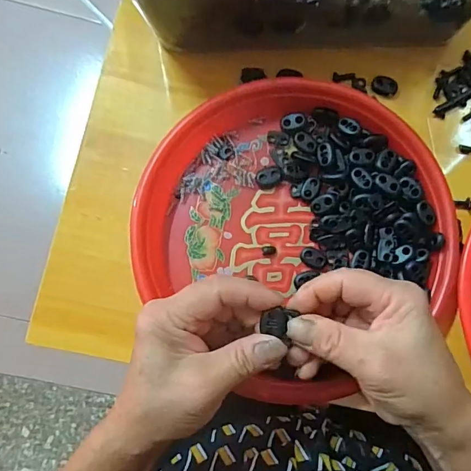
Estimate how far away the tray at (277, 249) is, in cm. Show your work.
Edges: (129, 241), (462, 241)
True span ≈ 25.3 cm
Span in pixels = 462 − 129 = 333 px
Focal length ≈ 430 px
Depth = focal length × true span / span in pixels = 430 × 25.3 / 333 = 32.7 cm
